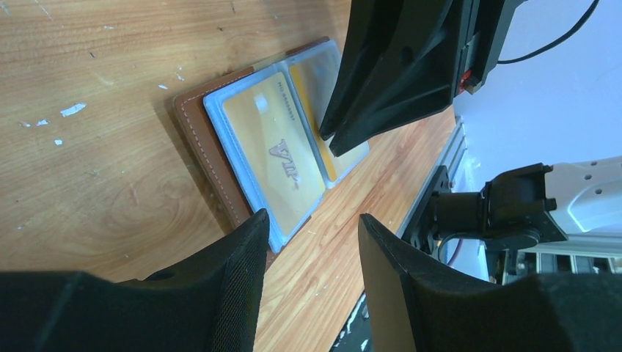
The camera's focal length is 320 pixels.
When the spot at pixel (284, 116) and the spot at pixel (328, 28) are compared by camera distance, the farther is the spot at pixel (328, 28).
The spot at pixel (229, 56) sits 0.177 m from the camera.
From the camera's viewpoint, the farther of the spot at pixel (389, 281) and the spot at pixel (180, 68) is the spot at pixel (180, 68).
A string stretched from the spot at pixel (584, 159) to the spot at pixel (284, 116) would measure 0.660 m.
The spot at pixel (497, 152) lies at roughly 0.664 m from the camera.
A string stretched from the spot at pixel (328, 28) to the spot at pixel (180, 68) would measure 0.150 m.
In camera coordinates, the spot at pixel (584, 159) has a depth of 0.590 m.
